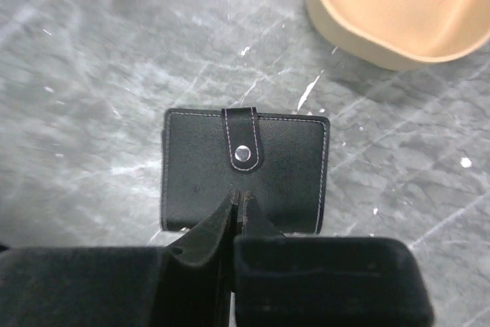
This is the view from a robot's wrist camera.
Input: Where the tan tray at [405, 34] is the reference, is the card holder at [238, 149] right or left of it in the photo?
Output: Left
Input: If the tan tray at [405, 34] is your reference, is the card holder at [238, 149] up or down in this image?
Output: Down
